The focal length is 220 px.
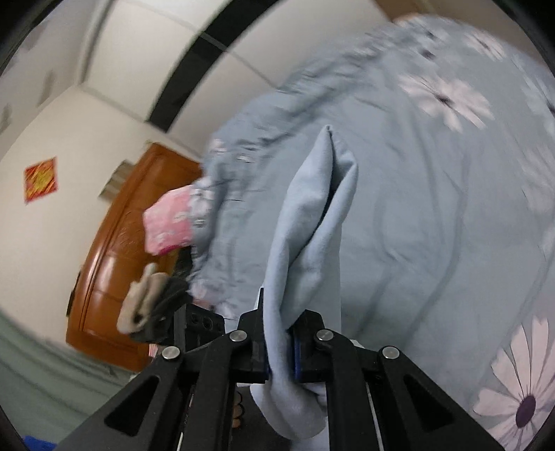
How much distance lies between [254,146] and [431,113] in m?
0.721

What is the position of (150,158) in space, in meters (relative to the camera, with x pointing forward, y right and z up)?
(1.567, -1.100, 0.594)

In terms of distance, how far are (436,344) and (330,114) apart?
0.683m

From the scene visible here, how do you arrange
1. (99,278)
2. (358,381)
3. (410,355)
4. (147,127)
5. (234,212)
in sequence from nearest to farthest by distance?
(358,381) → (410,355) → (234,212) → (99,278) → (147,127)

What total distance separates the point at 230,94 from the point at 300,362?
190.0cm

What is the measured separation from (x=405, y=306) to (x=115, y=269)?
152.0 centimetres

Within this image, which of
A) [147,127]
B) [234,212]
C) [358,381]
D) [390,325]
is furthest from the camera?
[147,127]

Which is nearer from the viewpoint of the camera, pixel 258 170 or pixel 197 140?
pixel 258 170

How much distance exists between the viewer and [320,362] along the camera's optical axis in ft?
0.218

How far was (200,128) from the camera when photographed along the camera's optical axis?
1834 mm

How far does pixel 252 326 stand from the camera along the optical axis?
84 millimetres

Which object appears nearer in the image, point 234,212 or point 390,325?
point 390,325

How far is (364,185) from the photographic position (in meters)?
0.402

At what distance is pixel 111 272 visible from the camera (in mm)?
1073

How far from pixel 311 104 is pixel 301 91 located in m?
0.099

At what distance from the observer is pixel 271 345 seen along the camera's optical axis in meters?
0.075

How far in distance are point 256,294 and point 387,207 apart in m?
0.397

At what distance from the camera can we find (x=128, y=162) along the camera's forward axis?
1.520 meters

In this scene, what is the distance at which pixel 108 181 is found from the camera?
134.8 cm

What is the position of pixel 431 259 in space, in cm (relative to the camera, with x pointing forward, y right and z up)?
(25.8, 23.1, -4.7)

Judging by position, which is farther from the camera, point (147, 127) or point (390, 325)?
point (147, 127)

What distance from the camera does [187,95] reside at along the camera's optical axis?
1530 mm

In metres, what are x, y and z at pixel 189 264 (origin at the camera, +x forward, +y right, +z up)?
(1.165, -0.514, -0.223)
